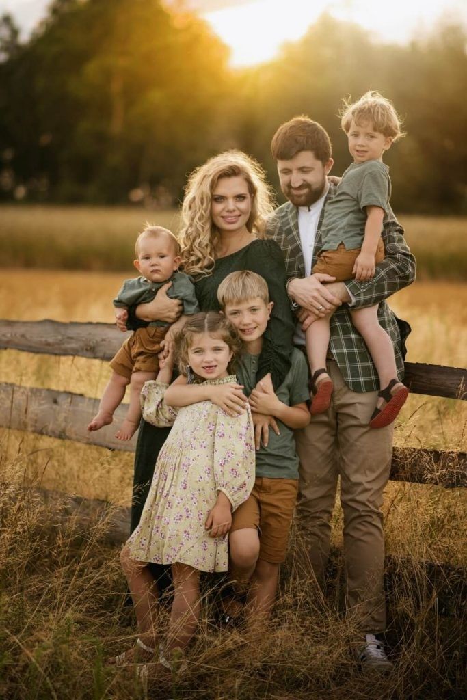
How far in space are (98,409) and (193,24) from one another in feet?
94.7

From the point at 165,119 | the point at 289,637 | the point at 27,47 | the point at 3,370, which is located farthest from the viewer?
the point at 27,47

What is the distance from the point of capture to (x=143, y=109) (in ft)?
95.6

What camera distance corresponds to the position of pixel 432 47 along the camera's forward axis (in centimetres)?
2548

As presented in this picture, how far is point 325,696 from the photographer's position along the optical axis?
3.00 metres

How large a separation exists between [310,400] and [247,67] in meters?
25.9

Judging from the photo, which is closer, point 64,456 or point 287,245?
point 287,245

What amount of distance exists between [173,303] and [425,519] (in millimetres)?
1637

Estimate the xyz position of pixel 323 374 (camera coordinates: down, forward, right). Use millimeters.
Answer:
(114, 3361, 410)

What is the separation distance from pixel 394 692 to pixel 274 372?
1438mm

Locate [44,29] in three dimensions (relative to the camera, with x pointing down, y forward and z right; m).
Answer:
(-14.83, 33.91, -8.72)

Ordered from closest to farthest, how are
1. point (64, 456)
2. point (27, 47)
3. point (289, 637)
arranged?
point (289, 637)
point (64, 456)
point (27, 47)

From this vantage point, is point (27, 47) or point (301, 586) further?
point (27, 47)

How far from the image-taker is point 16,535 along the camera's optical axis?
3.55 metres

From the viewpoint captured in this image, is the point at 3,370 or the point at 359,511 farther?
the point at 3,370

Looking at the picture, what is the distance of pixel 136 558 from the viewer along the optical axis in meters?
3.28

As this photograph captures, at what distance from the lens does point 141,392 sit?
3535 millimetres

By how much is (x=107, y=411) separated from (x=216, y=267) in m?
0.98

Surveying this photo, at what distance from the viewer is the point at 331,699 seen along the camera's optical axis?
9.77 feet

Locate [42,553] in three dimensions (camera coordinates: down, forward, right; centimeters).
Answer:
(109, 393, -102)

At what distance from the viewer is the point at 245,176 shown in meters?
3.56

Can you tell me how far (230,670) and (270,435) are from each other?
1.00m

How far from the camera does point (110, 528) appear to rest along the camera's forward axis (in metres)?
4.38
